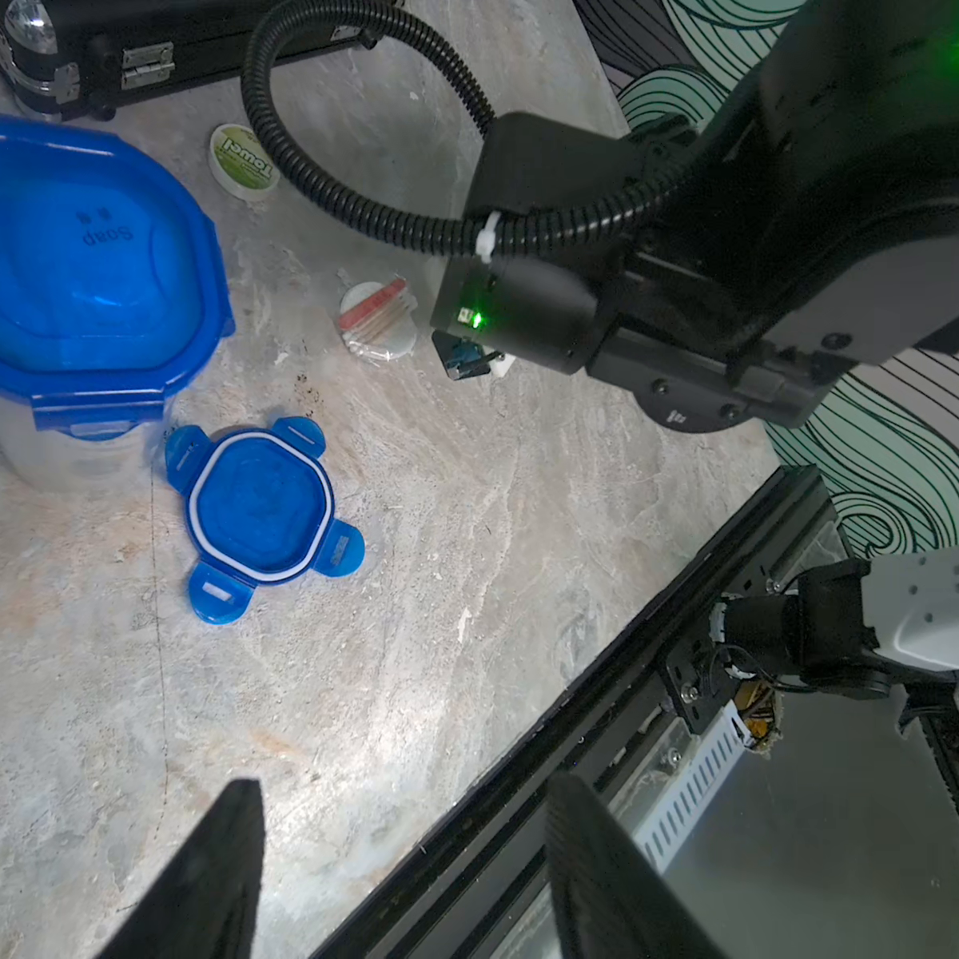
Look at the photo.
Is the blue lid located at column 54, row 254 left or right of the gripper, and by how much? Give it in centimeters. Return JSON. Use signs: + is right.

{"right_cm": -9.9}

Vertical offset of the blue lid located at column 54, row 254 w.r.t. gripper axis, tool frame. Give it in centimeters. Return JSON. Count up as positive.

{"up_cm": 7.5}

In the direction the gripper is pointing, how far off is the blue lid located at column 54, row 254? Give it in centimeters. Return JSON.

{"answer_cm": 10.4}

